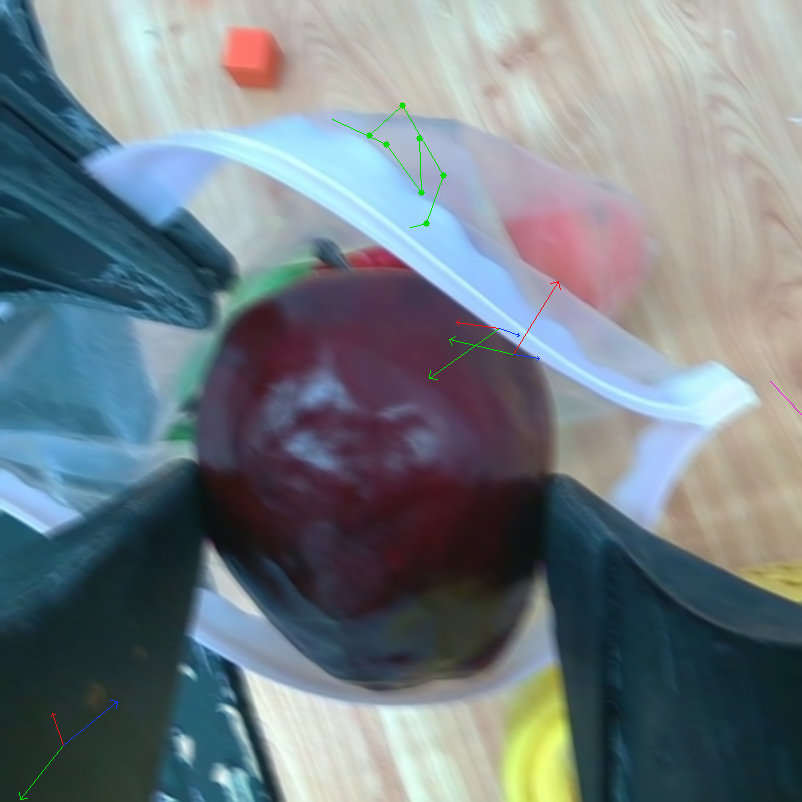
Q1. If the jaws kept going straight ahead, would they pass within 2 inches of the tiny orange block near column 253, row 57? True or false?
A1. False.

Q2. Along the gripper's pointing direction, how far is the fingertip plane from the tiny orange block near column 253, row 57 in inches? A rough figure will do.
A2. ~14 inches.

